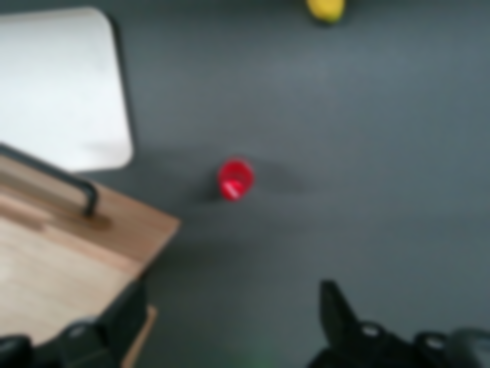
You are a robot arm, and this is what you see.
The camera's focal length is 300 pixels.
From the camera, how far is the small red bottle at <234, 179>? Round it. 43 centimeters
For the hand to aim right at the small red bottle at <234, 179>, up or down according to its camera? Up
